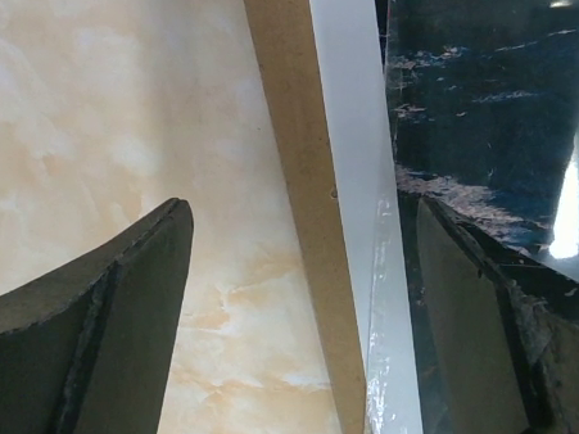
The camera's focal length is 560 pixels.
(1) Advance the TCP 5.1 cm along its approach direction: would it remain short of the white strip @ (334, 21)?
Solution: No
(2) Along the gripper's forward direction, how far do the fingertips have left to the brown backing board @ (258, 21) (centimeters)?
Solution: Estimated 4.0 cm.
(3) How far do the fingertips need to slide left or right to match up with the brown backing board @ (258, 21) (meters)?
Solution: Around 0.012 m to the left.
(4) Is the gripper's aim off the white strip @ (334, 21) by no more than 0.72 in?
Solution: No
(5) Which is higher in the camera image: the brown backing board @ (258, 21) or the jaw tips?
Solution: The brown backing board @ (258, 21) is higher in the camera image.
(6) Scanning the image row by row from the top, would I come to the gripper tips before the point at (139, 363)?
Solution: Yes.
